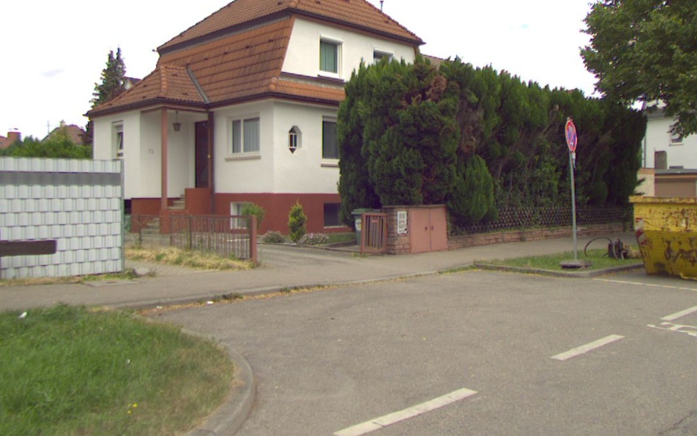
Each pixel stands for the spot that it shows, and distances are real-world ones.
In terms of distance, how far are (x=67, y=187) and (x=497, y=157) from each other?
11591 millimetres

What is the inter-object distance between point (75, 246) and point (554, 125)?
49.8ft

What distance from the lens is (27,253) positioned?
976 cm

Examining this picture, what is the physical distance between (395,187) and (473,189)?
2245 millimetres

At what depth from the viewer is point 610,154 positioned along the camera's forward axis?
896 inches

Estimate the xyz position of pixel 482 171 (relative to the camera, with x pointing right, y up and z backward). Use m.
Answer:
(3.34, 1.14, -16.85)

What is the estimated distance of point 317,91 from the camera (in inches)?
824

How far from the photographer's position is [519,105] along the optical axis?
1744 cm

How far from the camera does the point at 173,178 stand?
22.8 meters

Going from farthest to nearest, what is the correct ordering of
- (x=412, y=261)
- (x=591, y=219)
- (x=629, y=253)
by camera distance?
(x=591, y=219) > (x=629, y=253) > (x=412, y=261)

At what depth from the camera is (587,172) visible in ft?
73.5

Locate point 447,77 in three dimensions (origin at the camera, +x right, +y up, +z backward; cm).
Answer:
(238, 325, -1596)

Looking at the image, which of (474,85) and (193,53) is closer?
(474,85)

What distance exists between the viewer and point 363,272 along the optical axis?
11998mm

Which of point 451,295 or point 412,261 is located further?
point 412,261

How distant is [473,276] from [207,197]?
1246 cm

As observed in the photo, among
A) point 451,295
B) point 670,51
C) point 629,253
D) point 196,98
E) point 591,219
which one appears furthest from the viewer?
point 591,219

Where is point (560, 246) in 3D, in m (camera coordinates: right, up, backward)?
(5.62, -0.70, -18.06)

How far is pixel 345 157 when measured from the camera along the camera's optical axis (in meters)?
18.0

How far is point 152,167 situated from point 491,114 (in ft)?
38.1

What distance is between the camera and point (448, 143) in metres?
15.7

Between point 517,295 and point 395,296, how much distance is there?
1923 mm
